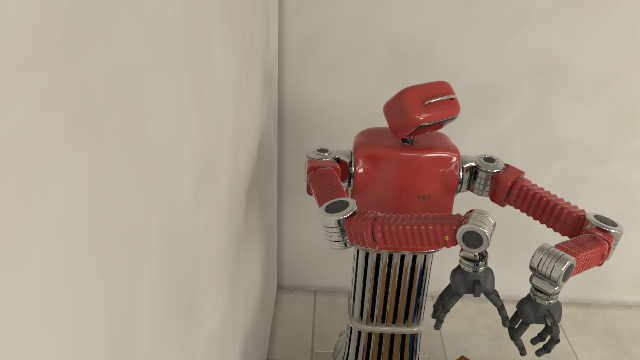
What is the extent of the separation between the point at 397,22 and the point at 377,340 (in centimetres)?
125.5

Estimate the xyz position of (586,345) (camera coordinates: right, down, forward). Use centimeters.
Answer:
(124.3, 77.2, 269.6)

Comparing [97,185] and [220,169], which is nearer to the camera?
[97,185]

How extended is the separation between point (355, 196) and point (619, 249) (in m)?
1.781

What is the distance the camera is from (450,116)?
1546mm

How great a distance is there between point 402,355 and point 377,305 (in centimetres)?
23.6

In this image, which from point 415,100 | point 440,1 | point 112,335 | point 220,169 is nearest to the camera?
point 112,335

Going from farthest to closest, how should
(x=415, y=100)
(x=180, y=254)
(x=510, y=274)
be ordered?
(x=510, y=274)
(x=415, y=100)
(x=180, y=254)

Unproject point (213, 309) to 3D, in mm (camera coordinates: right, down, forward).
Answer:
(-219, 266, 1188)

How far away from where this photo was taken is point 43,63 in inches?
16.98

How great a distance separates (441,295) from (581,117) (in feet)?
5.172

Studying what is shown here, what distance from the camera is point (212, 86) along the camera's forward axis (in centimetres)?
107.1

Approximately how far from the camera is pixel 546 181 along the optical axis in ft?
8.733

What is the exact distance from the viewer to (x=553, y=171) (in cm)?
263.8

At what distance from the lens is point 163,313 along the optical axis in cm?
80.2

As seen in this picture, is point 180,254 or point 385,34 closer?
point 180,254

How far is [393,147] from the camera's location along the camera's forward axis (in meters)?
1.633

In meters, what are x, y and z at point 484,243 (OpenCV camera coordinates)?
(0.334, 0.129, 1.174)

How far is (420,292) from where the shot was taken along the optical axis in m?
1.861

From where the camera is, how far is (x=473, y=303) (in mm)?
2938

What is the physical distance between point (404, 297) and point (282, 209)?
1044mm

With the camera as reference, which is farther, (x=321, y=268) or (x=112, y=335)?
(x=321, y=268)

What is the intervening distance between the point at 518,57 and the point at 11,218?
2.321 m
